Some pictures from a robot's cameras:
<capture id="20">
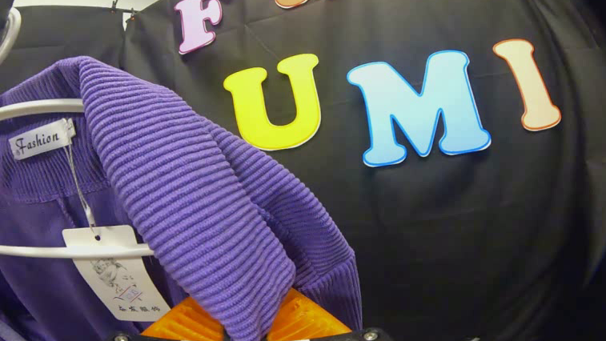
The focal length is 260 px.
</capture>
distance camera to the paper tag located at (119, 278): 10 cm
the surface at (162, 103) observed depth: 8 cm
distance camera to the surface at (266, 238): 9 cm
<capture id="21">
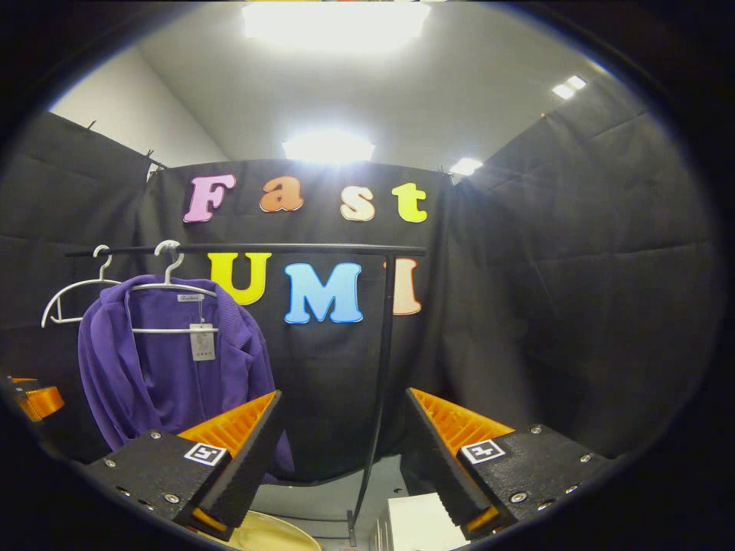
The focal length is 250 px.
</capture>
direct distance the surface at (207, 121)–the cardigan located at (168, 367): 316 cm
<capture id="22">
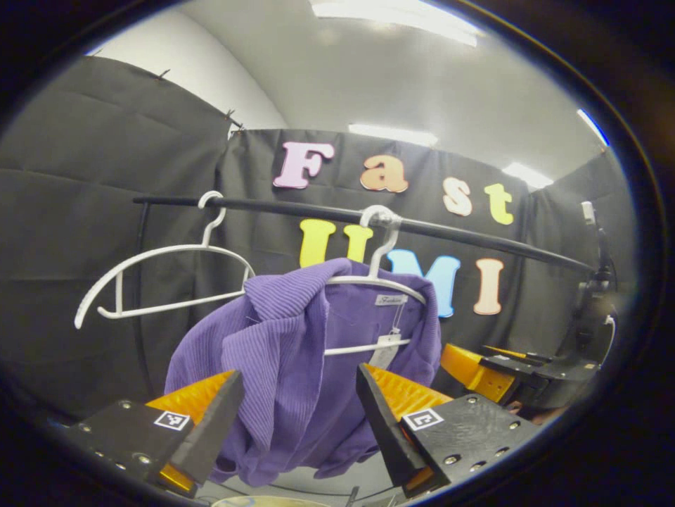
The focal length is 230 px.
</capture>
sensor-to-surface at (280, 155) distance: 110 cm
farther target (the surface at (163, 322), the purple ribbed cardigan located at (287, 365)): the surface at (163, 322)
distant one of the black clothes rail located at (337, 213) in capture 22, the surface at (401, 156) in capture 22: the surface at (401, 156) in capture 22
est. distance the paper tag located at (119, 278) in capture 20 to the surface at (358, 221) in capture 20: 65 cm
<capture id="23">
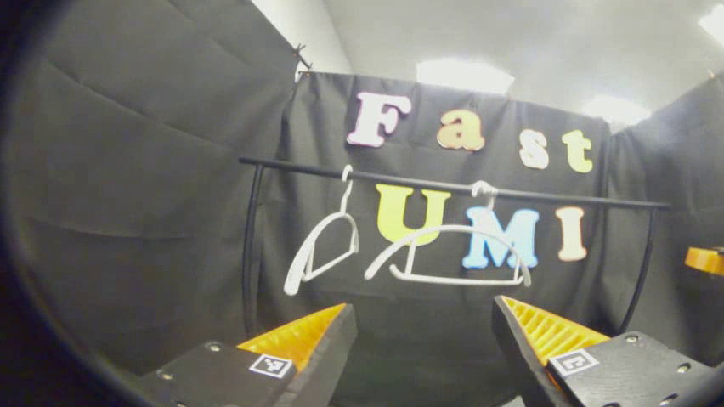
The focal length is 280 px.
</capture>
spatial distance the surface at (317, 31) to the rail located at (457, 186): 243 cm
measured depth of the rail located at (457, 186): 43 cm
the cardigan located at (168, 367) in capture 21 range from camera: 34 cm
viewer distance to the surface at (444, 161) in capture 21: 317 cm
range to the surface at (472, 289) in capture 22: 95 cm
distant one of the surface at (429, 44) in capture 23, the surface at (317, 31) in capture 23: the surface at (429, 44) in capture 23
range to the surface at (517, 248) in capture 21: 77 cm
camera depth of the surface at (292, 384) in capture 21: 97 cm
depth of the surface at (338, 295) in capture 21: 112 cm
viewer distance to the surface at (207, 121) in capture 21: 189 cm
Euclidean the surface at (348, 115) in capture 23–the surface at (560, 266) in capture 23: 134 cm
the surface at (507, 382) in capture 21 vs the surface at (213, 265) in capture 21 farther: the surface at (213, 265) in capture 21
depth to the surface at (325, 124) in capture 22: 280 cm
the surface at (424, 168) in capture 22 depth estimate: 110 cm
